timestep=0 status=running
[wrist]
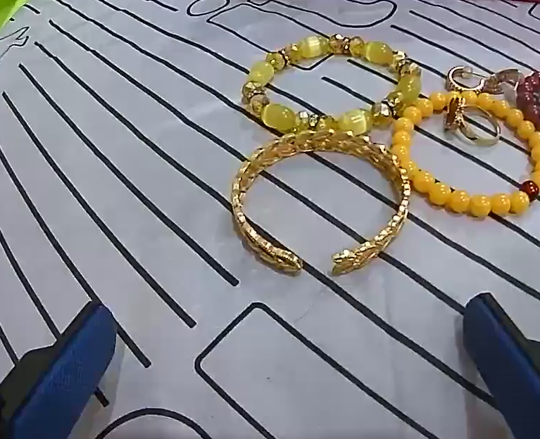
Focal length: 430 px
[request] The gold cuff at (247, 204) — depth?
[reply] Around 5.9 inches
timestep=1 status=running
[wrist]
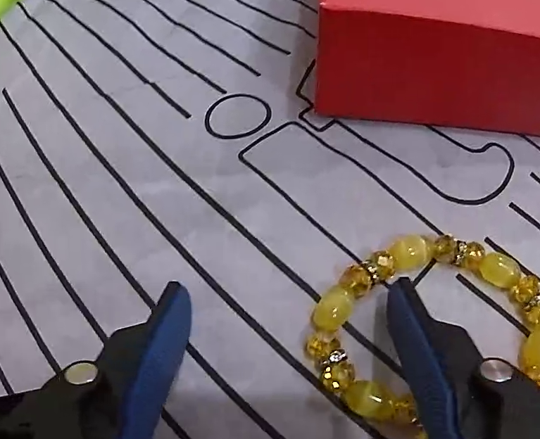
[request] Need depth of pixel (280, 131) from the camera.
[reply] Around 6.4 inches
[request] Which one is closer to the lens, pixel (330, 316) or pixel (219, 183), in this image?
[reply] Pixel (330, 316)
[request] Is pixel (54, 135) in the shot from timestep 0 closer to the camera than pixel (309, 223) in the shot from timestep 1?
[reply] No
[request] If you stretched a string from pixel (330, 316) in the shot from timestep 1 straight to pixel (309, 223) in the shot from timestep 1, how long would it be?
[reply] Around 1.3 inches
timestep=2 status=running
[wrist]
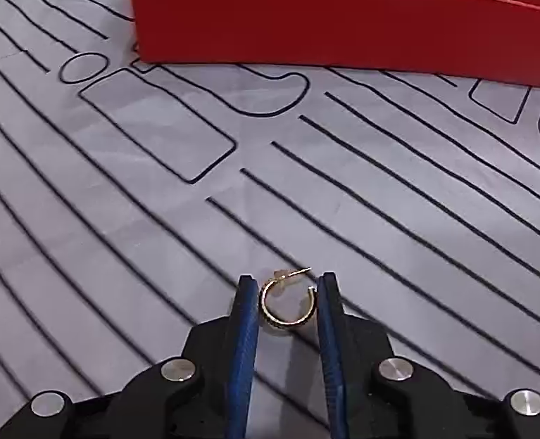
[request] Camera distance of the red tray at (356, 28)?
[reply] Around 6.9 inches
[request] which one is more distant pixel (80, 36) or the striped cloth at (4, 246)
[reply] Pixel (80, 36)
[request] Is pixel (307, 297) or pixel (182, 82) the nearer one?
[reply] Pixel (307, 297)
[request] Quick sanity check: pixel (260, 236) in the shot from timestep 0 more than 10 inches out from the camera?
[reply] No
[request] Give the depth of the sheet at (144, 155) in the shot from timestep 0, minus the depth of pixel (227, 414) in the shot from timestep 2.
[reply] 3.7 inches
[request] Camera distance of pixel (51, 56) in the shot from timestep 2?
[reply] Around 7.6 inches
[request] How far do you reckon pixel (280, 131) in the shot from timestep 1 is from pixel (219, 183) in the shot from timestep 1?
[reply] Around 1.3 inches
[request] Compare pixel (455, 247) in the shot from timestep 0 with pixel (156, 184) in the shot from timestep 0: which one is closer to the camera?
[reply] Pixel (455, 247) in the shot from timestep 0
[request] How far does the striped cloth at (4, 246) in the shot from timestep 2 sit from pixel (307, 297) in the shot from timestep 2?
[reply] Around 4.3 inches
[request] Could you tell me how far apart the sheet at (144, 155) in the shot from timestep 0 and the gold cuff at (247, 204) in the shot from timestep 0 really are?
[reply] Around 2.0 inches
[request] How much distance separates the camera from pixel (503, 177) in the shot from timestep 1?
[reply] Around 5.8 inches
